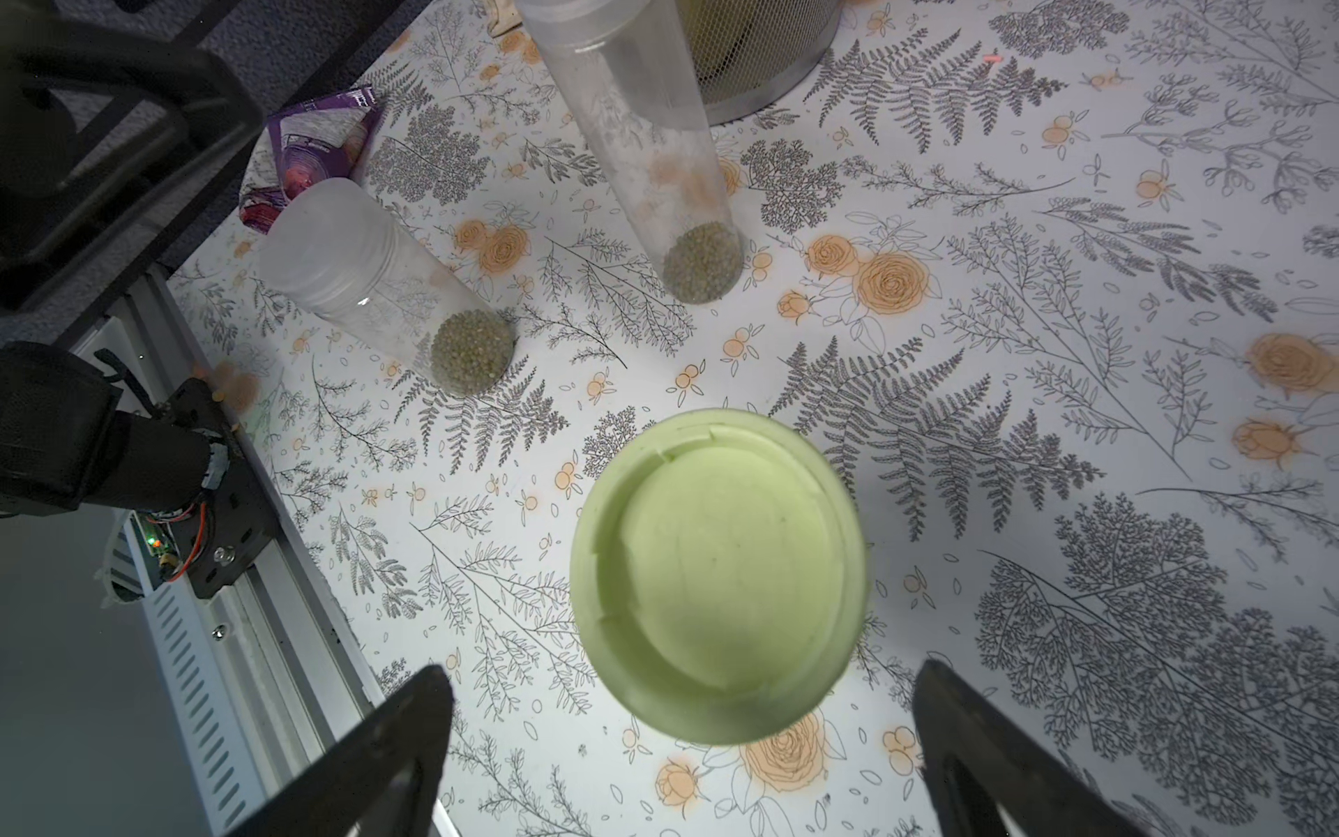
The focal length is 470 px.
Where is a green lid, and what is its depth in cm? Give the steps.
Location: (718, 550)
Opposite edges: (570, 576), (866, 576)
Span in the image = 866 - 570 = 296 px
Real span: about 7.6 cm
Distance from the camera = focal length * real span / span in the image = 470 * 7.6 / 296 = 12.1 cm
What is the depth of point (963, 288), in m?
0.27
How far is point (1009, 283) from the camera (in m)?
0.26
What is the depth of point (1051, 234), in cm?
26.4
